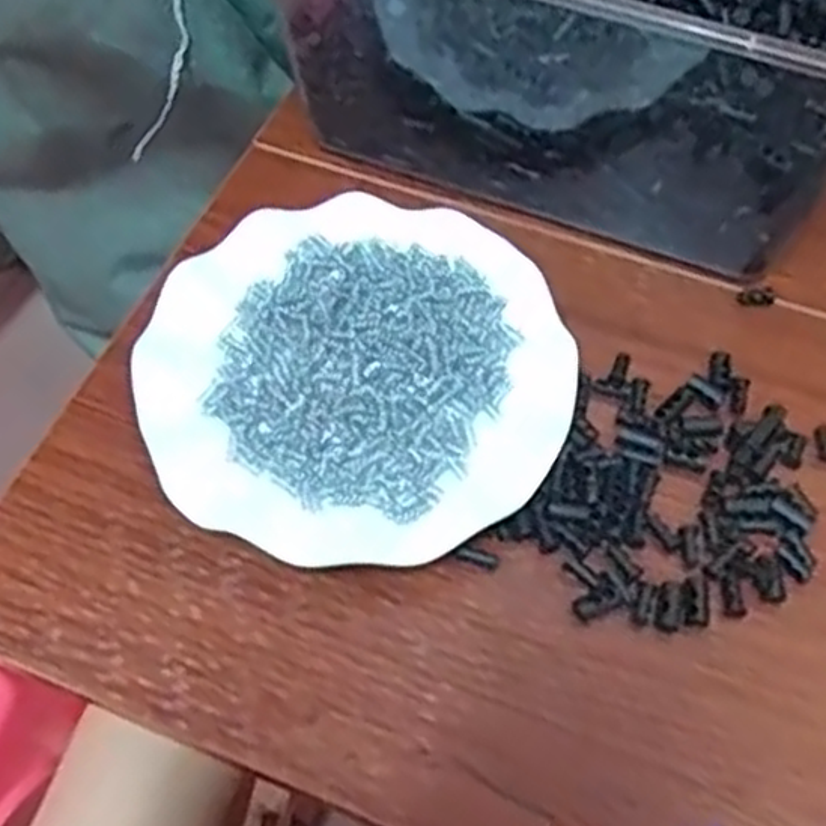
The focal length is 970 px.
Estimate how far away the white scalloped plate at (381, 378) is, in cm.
43.0
